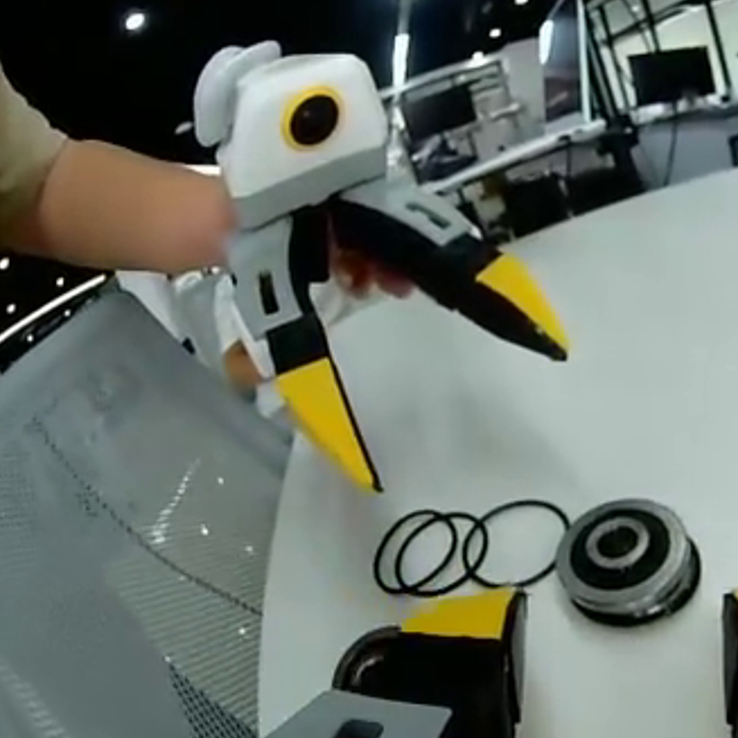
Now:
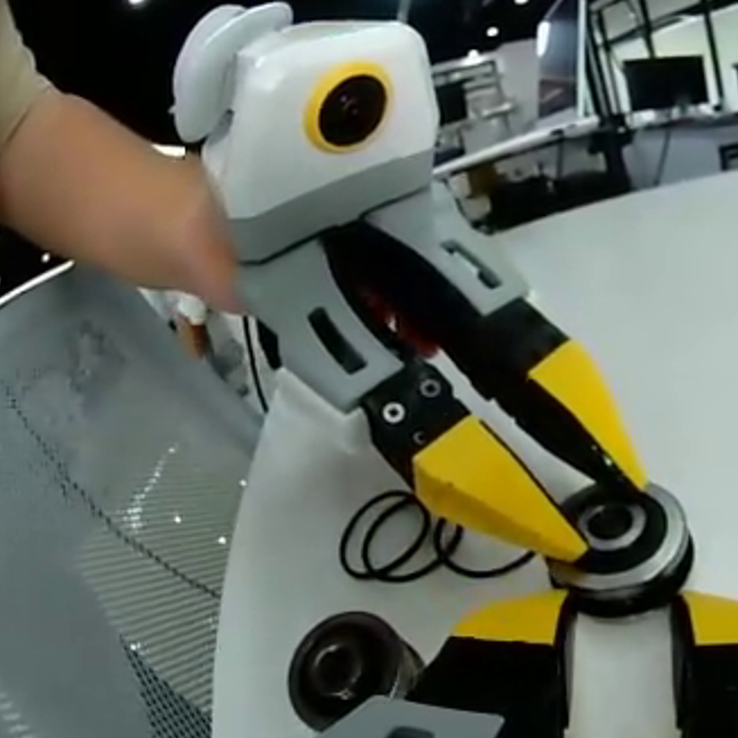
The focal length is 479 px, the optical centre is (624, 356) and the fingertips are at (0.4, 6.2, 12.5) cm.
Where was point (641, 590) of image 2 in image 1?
[649, 603]
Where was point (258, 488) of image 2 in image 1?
[290, 507]
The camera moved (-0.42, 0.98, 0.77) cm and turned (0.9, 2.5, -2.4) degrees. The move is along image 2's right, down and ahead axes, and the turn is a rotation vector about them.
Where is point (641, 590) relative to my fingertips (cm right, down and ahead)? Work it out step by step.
In image 1: (649, 603)
Lens distortion: too large to triangulate
Depth by eye: about 11.4 cm
Right of the camera: about 0.4 cm
Down from the camera: about 6.1 cm
From the fingertips = (right, down, depth) - fingertips = (0.4, 6.1, 11.4) - (0.4, 6.2, 12.5) = (0.0, -0.1, -1.1) cm
Between the fingers? yes
